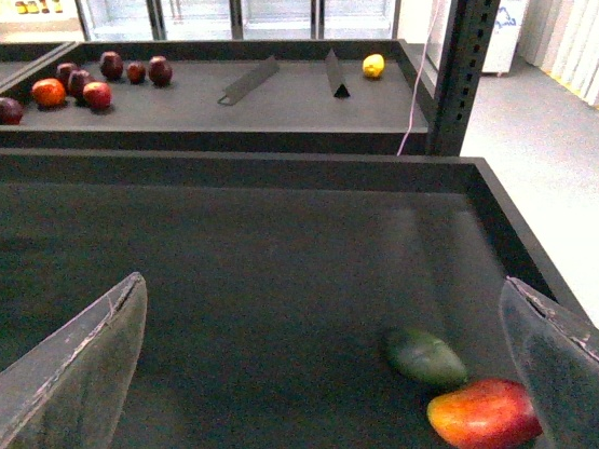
Which has the larger depth value, the red apple @ 96,93 or the green fruit?
red apple

Grasp planning: width of the green fruit in cm?
5.4

Looking at the picture, what's the actual width of the red apple @ 96,93 in cm?
7.5

